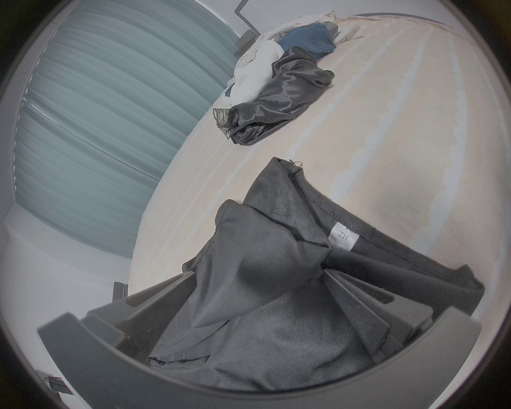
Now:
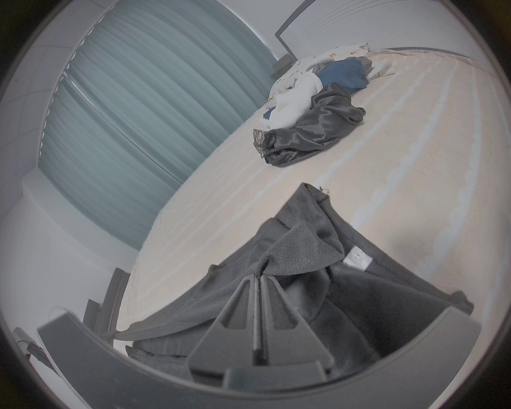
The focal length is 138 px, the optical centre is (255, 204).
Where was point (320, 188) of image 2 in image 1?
[291, 161]
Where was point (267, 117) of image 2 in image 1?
[228, 94]
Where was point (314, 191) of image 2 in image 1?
[285, 164]
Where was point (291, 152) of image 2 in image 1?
[257, 127]
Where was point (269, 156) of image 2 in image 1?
[235, 136]
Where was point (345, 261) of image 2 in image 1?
[328, 241]
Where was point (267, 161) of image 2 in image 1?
[234, 141]
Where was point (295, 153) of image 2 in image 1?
[261, 128]
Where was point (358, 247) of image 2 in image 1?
[341, 223]
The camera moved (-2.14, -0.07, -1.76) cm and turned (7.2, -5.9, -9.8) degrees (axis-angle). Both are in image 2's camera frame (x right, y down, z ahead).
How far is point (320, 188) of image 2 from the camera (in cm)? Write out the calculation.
Match in image 1: (291, 161)
Lens distortion: small
With the camera's turn undone = (291, 161) rotated by (-7.2, 5.9, 9.8) degrees = (311, 186)
Parallax in x = 311 − 320 = -9 px, too small to triangulate
Depth by eye ≈ 17.2 cm
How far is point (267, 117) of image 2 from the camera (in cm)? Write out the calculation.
Match in image 1: (228, 94)
Lens distortion: too large to triangulate
Depth by eye ≈ 32.3 cm
